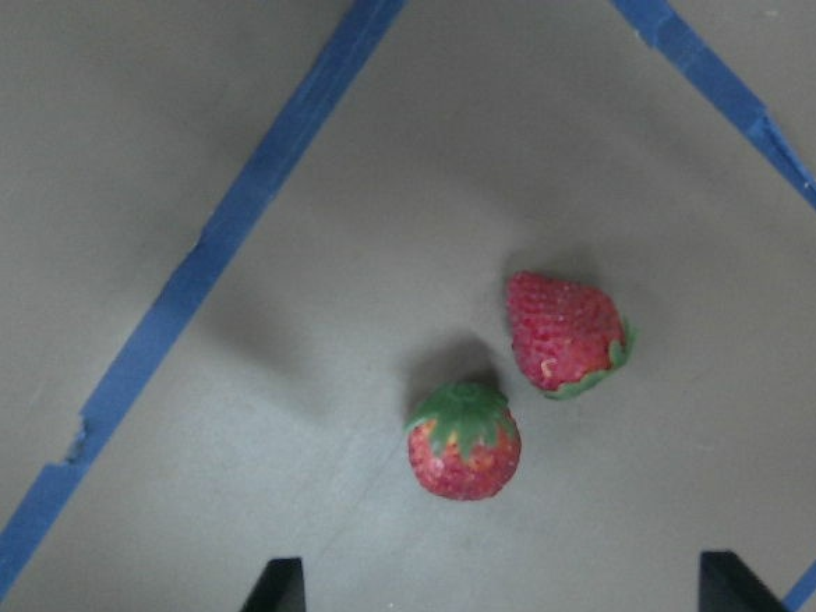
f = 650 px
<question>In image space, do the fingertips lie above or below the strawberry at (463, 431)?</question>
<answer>Below.</answer>
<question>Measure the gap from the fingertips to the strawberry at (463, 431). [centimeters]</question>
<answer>Roughly 3.5 cm.</answer>
